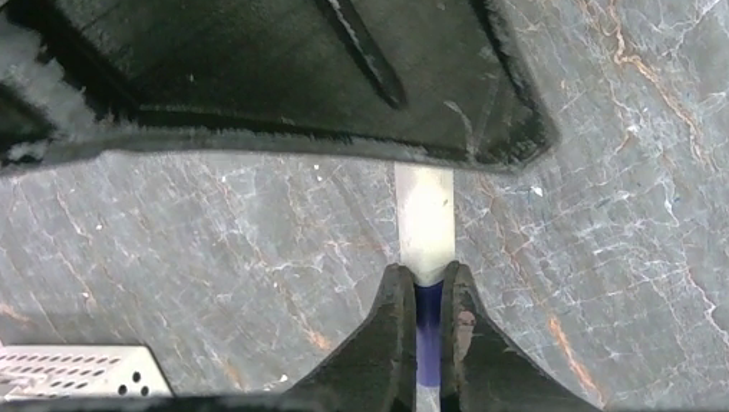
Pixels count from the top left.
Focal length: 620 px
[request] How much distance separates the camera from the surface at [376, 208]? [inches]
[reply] Estimated at 14.5 in.
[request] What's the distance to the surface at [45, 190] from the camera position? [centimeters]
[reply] Maybe 49.7 cm.
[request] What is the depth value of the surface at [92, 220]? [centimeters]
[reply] 49.0 cm from the camera.
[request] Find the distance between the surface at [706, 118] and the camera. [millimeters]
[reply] Somewhere near 264 mm.
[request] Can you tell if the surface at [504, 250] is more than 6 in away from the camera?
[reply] Yes
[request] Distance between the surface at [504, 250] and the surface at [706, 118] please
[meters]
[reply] About 0.127 m.
